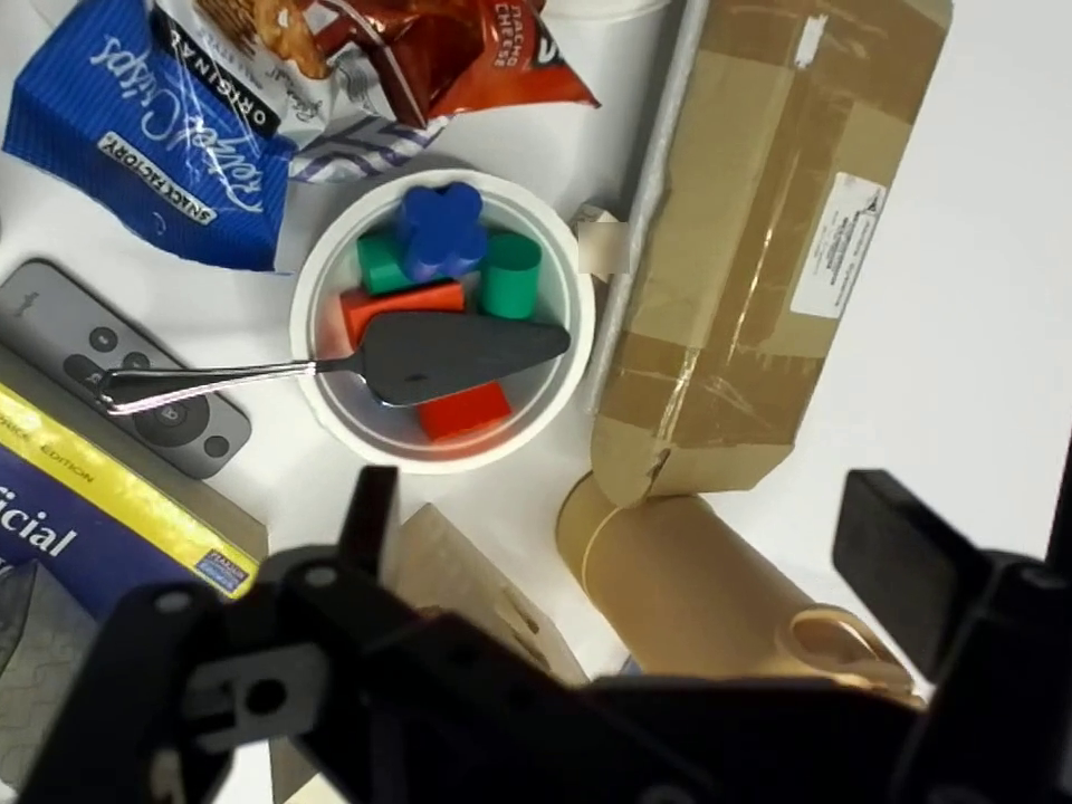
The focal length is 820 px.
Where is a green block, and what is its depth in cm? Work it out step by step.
Position in the image: (513, 252)
Edge pixels: (505, 317), (515, 234)
Span in the image = √((515 − 505)² + (317 − 234)²) = 84 px
Actual span ≈ 4.2 cm
Distance = focal length × actual span ÷ span in the image = 820 × 4.2 ÷ 84 = 41.0 cm
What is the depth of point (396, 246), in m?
0.405
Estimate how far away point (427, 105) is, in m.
0.327
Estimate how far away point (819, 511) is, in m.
0.594
